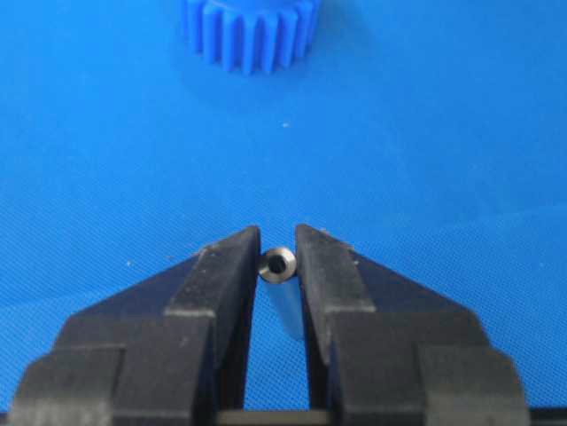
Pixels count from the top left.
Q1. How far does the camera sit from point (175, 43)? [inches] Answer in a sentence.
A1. Looking through the camera, point (175, 43) is about 11.0in away.

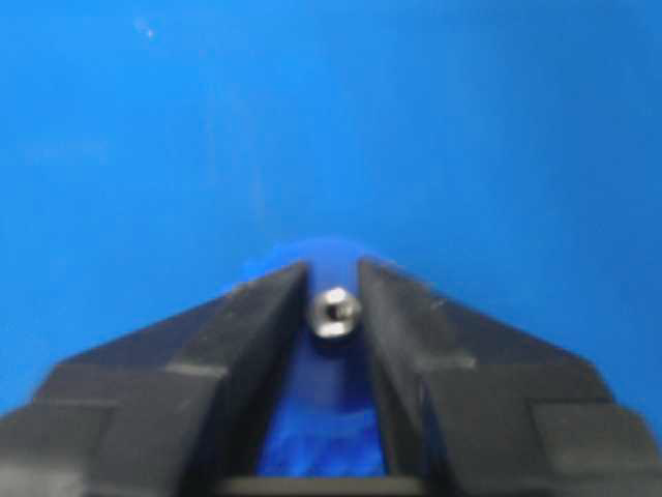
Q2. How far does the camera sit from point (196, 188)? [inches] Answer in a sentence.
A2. Looking through the camera, point (196, 188) is about 8.2in away.

